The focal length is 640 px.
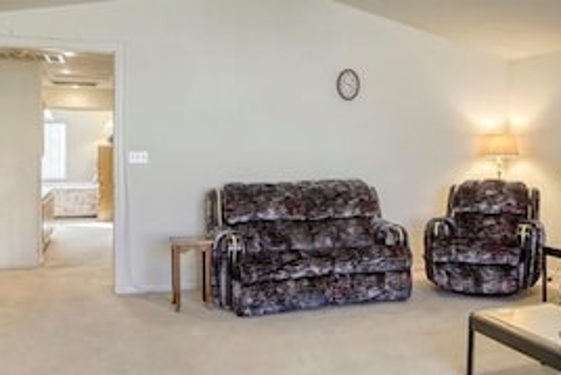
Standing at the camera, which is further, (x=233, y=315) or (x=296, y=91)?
(x=296, y=91)

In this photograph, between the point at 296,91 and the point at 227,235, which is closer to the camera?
the point at 227,235

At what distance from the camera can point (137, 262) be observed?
18.4ft

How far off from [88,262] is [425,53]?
412cm

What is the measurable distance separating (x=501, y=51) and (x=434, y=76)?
0.74m

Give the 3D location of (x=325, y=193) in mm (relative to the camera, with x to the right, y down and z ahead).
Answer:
(406, 49, 5437)

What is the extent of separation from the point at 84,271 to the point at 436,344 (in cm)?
396

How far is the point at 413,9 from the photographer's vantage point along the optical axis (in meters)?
5.43

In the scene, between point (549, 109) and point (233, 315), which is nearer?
point (233, 315)

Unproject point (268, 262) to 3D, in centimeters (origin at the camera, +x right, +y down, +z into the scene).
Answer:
(-6, 55, 480)

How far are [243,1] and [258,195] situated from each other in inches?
67.7

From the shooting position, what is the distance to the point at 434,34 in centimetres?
605

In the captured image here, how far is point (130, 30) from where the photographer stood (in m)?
5.46

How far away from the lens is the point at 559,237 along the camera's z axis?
5637 millimetres

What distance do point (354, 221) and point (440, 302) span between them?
1.00 meters

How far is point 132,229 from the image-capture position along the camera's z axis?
5595mm

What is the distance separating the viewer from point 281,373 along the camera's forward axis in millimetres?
3549

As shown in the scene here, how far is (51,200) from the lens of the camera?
36.2 feet

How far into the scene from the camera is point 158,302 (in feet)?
17.2

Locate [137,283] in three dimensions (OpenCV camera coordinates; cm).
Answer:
(-115, 79, 562)

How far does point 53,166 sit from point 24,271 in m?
8.01
